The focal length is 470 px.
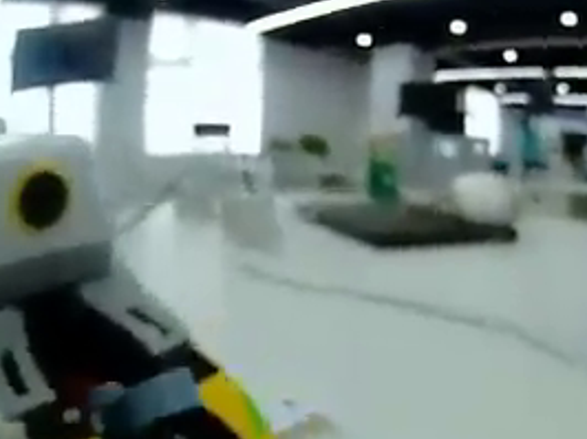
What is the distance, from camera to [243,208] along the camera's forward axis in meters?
0.64

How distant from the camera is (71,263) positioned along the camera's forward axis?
18.5 centimetres

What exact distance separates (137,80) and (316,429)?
4897 millimetres

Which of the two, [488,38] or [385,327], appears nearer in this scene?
[385,327]

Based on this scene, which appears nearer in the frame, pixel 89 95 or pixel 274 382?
pixel 274 382

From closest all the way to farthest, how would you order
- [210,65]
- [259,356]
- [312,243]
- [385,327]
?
1. [259,356]
2. [385,327]
3. [312,243]
4. [210,65]

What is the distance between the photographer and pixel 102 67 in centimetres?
205.3

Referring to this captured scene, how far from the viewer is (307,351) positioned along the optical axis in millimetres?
275

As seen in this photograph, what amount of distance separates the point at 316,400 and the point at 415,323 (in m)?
0.13

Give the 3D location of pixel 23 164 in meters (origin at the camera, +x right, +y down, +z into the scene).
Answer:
(-0.106, -0.023, 0.161)

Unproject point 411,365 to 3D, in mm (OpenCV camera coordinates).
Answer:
(66, 82, 250)

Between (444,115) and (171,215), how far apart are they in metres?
3.64

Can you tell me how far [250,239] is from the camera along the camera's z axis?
0.63 meters

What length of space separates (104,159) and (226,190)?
410.0 centimetres

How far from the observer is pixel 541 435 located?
0.547ft

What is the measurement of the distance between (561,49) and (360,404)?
5.86 meters

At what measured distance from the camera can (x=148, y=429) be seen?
0.12m

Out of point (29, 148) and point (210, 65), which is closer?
point (29, 148)

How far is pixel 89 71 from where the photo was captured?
2.04 m

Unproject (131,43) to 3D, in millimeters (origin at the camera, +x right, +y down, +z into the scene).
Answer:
(-1724, -1846, 4467)

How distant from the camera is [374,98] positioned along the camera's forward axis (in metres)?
5.95

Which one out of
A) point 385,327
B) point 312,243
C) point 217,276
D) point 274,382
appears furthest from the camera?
point 312,243

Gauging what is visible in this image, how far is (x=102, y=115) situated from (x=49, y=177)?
465.1 cm
